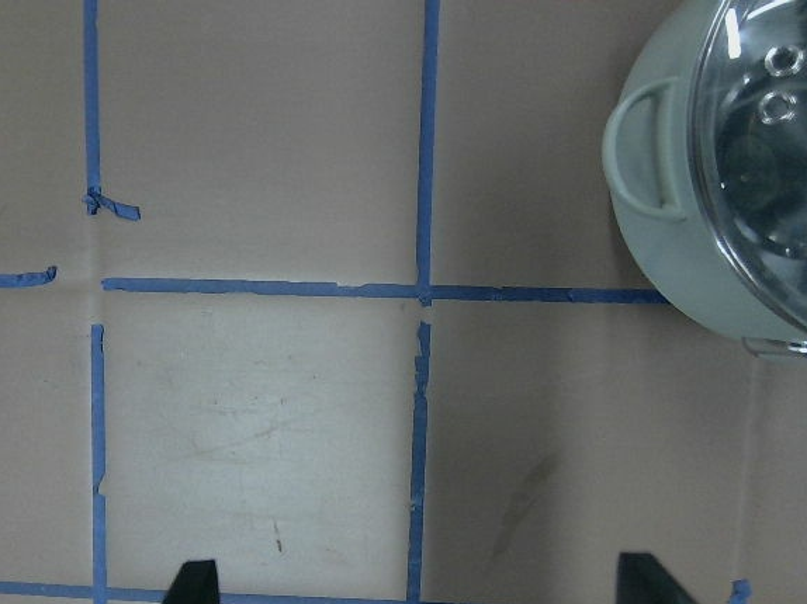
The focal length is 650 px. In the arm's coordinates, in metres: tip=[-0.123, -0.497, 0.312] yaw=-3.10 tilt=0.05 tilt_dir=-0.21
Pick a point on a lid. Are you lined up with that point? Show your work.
Lid: at (750, 87)
Spot straight below the gripper: (398, 377)
Gap right in the image ≈ 0.178 m
Gap up in the image ≈ 0.168 m
Image right, in the arm's axes = (cos(yaw), sin(yaw)) = (cos(-3.10), sin(-3.10)) = (-0.999, -0.042)
Image up, in the arm's axes = (-sin(yaw), cos(yaw)) = (0.042, -0.999)
Move = gap right × image right + gap up × image up = 0.178 × (-0.999, -0.042) + 0.168 × (0.042, -0.999) = (-0.171, -0.175) m
Goal = tip + move = (-0.123, -0.497) + (-0.171, -0.175) = (-0.294, -0.672) m
Distance to move = √((-0.171)² + (-0.175)²) = 0.245 m
Lined up (within 0.02 m)? 0.245 ≥ 0.02, so no
